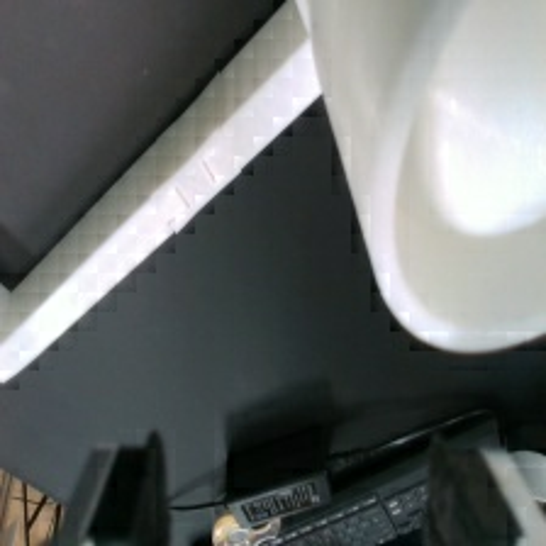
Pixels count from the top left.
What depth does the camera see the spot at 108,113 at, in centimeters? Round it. ~24 centimeters
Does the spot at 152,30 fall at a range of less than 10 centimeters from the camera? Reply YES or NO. NO
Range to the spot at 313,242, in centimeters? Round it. ~30 centimeters
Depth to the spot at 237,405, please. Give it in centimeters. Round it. ~40 centimeters
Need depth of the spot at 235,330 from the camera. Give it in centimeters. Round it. ~35 centimeters
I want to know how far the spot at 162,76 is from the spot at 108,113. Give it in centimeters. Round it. ~4 centimeters
